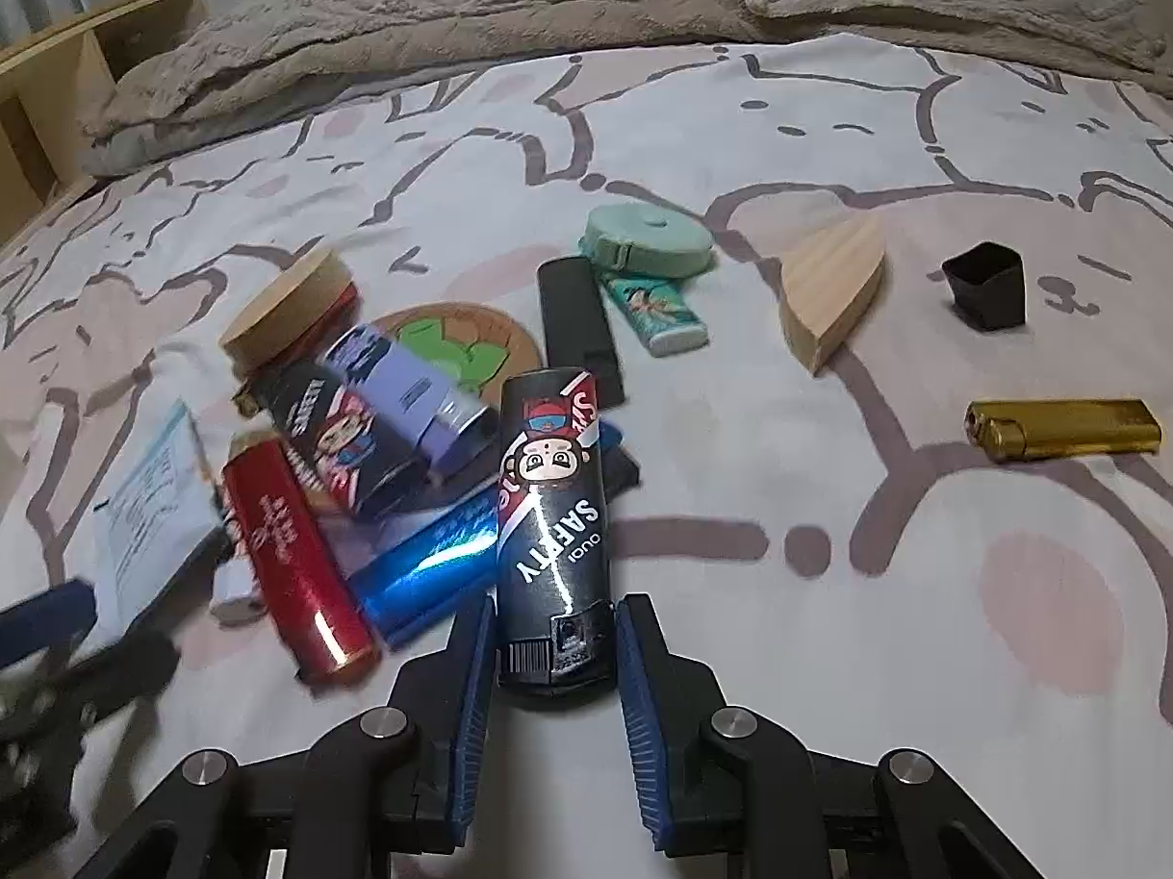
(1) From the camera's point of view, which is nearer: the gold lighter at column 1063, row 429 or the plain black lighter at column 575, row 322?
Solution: gold lighter
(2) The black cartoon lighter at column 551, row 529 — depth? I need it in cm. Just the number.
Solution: 13
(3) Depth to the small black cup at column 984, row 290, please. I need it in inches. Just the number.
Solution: 6
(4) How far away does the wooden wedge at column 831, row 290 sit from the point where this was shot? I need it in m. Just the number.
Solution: 0.17
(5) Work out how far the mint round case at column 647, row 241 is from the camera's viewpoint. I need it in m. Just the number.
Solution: 0.20
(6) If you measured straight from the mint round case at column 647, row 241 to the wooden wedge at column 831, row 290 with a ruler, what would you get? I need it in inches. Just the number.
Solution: 3
